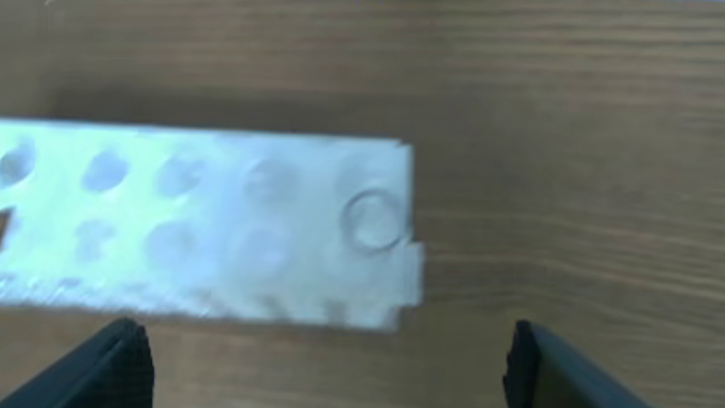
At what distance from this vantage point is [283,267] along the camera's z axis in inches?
7.52

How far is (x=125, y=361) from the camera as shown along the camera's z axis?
3.44 inches

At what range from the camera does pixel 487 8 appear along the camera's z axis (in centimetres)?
32.8

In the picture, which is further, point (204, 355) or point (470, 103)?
point (470, 103)

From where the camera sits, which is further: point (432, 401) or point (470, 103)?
point (470, 103)

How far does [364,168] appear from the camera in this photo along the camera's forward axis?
0.656 feet

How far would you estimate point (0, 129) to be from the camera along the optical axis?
0.196 m

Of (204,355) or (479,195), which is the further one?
(479,195)

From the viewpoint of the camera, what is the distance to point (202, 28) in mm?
318

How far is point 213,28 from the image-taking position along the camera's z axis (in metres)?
0.318

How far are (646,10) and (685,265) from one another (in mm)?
141

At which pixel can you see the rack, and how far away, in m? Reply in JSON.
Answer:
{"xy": [138, 212], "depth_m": 0.192}

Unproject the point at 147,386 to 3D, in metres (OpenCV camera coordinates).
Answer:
(-0.036, 0.030, 0.099)

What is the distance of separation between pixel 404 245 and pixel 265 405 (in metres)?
0.115

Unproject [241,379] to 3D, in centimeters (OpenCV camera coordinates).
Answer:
(-5.4, 7.7, 26.6)

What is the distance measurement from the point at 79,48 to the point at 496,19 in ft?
0.743

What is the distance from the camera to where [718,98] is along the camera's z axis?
12.49 inches

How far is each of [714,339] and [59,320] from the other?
29.6 centimetres
